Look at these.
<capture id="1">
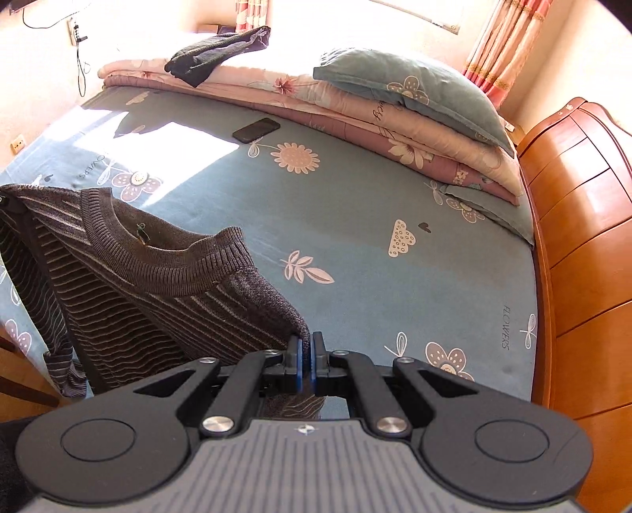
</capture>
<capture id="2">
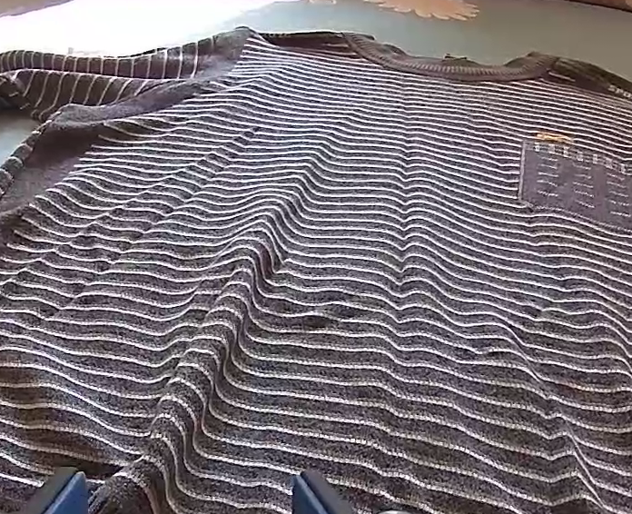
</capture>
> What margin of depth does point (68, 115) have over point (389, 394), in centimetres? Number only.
19.5
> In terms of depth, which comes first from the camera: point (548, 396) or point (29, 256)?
point (548, 396)
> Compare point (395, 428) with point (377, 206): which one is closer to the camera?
point (395, 428)
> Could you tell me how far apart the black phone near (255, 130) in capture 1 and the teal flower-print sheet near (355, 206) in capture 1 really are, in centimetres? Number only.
43.5
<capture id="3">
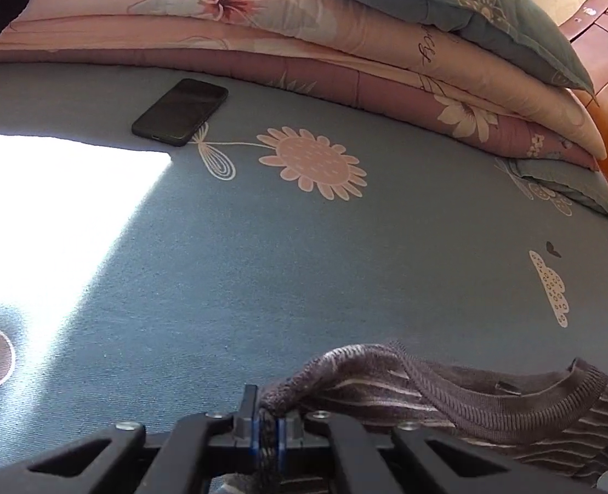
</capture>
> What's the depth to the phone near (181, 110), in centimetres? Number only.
51.0
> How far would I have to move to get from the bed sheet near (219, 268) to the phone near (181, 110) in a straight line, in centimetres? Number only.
26.6
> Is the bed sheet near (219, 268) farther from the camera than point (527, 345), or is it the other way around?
point (527, 345)
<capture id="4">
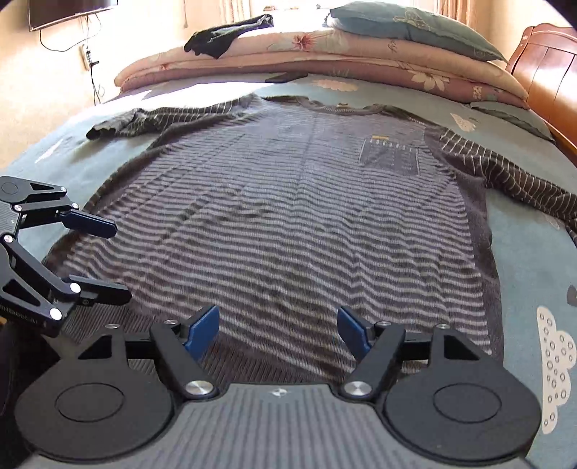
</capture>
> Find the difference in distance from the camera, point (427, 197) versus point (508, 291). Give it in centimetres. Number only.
9.3
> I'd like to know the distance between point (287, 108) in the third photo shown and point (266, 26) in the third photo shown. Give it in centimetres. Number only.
13.5
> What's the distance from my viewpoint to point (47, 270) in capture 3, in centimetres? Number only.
30.1
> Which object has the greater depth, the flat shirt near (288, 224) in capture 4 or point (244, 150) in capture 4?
point (244, 150) in capture 4
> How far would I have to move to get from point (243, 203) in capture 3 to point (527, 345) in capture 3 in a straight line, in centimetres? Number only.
37.6
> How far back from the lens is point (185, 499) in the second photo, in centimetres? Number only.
22.9
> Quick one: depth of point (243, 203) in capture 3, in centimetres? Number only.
42.9
